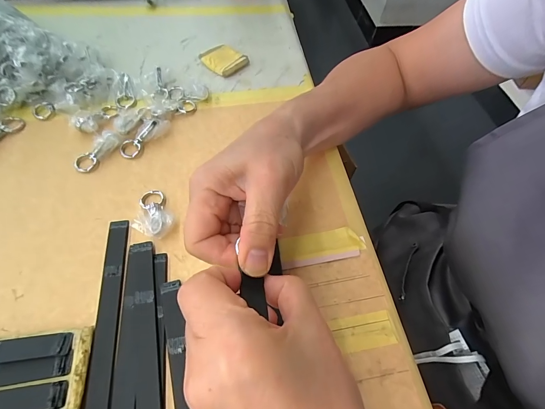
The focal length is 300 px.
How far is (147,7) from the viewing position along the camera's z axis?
0.456 metres

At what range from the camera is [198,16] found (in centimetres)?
45.2

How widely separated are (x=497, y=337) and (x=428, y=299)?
92mm

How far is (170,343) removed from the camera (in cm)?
21.2

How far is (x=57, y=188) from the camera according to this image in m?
0.283

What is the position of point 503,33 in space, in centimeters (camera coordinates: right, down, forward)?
(18.5, -13.7, 23.8)

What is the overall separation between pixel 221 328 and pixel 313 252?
141 millimetres

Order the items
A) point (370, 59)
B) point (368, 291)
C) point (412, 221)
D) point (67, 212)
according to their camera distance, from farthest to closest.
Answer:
point (412, 221)
point (370, 59)
point (67, 212)
point (368, 291)

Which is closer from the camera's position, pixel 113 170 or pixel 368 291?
pixel 368 291

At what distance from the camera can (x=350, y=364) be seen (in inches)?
8.31

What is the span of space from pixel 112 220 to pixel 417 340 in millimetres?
307

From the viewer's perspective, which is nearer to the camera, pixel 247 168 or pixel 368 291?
pixel 247 168

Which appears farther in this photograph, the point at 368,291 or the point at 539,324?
the point at 368,291

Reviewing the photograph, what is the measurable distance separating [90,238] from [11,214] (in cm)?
7.6

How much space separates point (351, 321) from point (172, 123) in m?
0.269

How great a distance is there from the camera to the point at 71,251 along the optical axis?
249 mm

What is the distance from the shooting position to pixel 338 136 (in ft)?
0.976

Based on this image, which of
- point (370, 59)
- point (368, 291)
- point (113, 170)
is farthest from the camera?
point (370, 59)

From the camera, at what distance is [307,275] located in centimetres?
24.5

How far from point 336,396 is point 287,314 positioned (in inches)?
1.81

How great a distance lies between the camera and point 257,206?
18.5 cm

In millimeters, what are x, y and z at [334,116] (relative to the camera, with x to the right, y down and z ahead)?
(57, -82, 275)

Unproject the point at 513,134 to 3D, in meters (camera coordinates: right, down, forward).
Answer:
(0.170, -0.049, 0.209)
